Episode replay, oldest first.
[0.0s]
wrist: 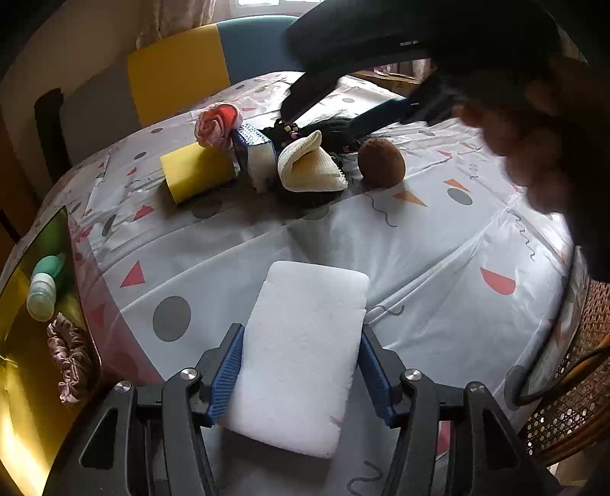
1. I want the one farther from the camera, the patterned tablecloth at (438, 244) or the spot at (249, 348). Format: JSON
{"result": "patterned tablecloth at (438, 244)"}
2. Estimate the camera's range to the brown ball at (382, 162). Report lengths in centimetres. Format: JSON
{"result_cm": 18.5}
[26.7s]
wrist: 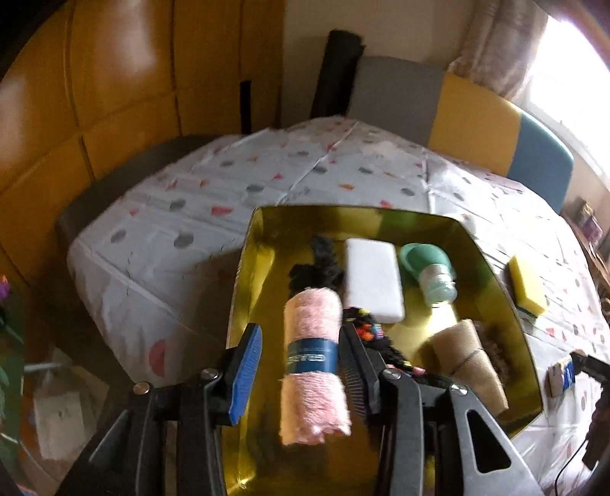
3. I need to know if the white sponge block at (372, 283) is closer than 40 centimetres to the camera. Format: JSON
{"result": true}
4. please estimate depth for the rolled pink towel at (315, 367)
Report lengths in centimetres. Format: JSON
{"result_cm": 14.9}
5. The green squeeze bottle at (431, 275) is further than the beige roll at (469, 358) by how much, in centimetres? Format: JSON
{"result_cm": 6.1}
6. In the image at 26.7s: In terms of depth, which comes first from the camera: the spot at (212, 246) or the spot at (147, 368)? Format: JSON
{"result": "spot at (147, 368)"}
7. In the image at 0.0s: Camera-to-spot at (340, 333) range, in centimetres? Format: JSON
{"result_cm": 10.4}
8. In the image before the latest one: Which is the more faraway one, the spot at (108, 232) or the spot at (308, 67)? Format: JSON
{"result": "spot at (108, 232)"}
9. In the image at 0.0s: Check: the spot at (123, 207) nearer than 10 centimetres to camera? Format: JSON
{"result": false}
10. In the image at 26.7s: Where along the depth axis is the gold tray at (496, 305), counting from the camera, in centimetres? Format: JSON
{"result_cm": 19.3}
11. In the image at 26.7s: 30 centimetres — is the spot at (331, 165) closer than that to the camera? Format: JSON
{"result": false}
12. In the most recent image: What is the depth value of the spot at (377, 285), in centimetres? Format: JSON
{"result_cm": 21.9}
